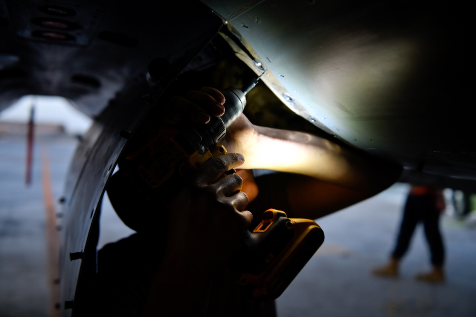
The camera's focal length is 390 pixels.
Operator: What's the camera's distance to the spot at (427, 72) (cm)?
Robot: 34.3cm
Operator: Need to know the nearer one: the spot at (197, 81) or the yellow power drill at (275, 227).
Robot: the yellow power drill at (275, 227)
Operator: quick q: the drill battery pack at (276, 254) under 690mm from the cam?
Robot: yep
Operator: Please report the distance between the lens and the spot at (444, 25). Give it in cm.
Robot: 30.4cm
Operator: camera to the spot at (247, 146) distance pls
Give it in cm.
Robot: 50.9cm
